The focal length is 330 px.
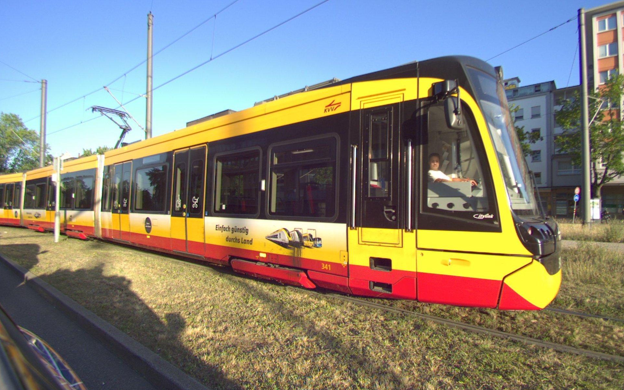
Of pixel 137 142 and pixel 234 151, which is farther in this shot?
pixel 137 142

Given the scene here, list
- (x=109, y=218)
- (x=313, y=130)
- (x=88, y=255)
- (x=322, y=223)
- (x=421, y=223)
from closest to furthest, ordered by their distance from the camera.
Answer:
1. (x=421, y=223)
2. (x=322, y=223)
3. (x=313, y=130)
4. (x=88, y=255)
5. (x=109, y=218)

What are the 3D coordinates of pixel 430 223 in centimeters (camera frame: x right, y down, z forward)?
(143, 33, 393)

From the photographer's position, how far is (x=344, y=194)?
4541mm

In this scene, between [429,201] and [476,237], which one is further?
[429,201]

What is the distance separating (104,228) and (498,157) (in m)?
11.5

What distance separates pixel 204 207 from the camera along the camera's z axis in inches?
271

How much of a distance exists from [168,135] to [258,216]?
4032 mm

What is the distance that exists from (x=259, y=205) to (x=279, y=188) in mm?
2935

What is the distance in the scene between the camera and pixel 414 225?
3964 mm

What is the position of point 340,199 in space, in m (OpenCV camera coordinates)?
(0.40, 0.06, 4.61)

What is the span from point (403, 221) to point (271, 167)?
2.41 metres

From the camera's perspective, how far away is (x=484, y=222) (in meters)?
3.63

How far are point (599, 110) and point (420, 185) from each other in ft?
123

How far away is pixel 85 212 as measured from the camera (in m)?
12.1

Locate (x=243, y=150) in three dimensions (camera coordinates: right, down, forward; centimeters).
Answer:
(-129, -81, 608)

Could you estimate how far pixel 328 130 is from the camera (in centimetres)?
466

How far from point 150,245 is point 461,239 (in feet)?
25.2

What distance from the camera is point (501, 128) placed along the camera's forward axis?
17.5 ft

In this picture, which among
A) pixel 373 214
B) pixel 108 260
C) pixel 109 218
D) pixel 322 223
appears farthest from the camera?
pixel 109 218

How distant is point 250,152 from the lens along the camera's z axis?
589 cm

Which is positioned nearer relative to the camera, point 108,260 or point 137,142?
point 108,260

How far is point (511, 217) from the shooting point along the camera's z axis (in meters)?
3.71
